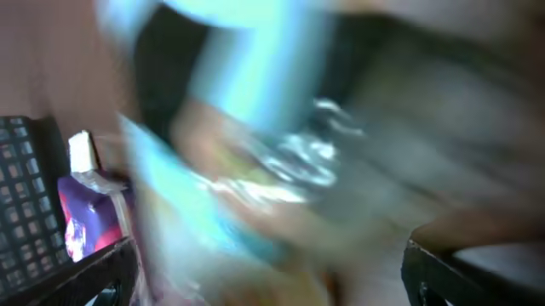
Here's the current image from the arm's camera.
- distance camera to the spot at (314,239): 127mm
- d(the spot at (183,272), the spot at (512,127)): 245mm
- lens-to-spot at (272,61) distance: 120mm
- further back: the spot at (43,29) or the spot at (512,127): the spot at (43,29)
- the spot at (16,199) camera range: 466mm
